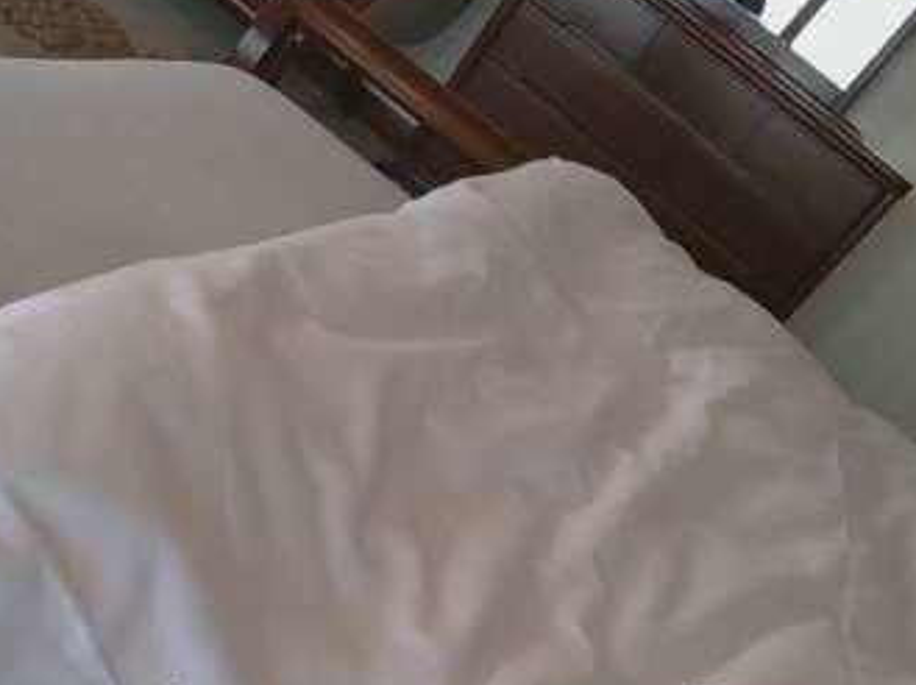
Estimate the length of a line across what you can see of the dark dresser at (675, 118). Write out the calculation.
Real span ≈ 112.1 cm
Edge pixels: (504, 3), (855, 239)
Span in the image = √((855 - 504)² + (239 - 3)²) = 423 px
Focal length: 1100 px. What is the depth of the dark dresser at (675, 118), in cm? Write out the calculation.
Depth = focal length · real span / span in the image = 1100 · 112.1 / 423 = 291.5 cm
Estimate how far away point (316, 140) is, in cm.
153.9
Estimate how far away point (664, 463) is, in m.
0.811
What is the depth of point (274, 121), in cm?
149.2
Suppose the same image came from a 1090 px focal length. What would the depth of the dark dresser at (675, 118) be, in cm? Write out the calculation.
Depth = focal length · real span / span in the image = 1090 · 112.1 / 423 = 288.9 cm
